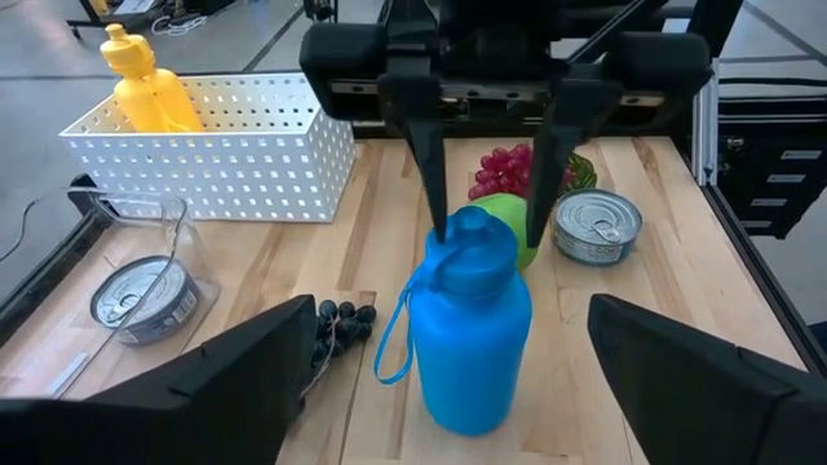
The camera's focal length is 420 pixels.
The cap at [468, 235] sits 9.7 cm from the gripper's fingertips.
